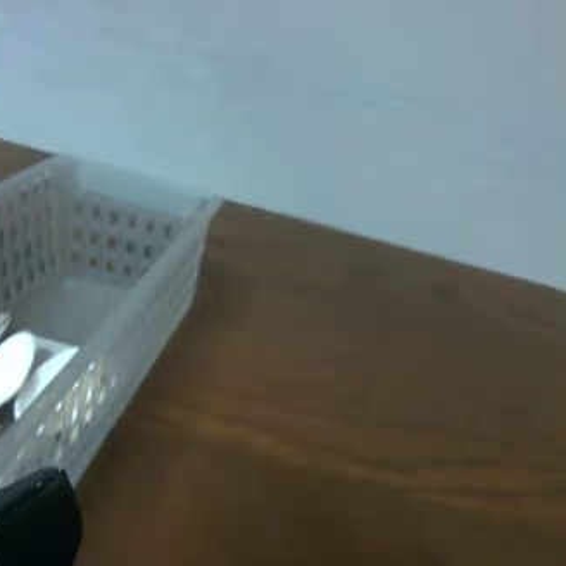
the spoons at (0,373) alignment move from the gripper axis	left by 18.4 centimeters, then down by 9.0 centimeters
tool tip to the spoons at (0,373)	28.2 centimeters
